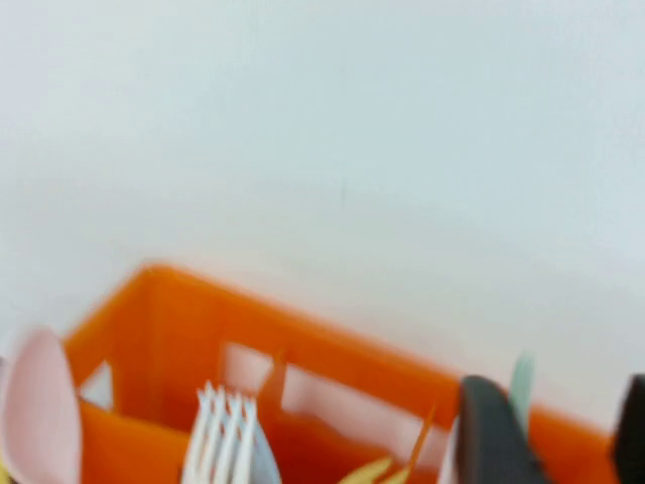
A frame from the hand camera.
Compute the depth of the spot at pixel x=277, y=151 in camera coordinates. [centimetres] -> 27.9 cm
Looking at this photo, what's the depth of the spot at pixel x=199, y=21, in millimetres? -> 255 mm
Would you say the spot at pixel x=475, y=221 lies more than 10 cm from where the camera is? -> yes
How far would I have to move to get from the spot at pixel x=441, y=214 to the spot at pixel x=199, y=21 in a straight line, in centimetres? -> 13.2 cm
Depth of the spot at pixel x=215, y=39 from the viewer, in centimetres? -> 25.7 cm
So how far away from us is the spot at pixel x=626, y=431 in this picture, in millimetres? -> 115 mm
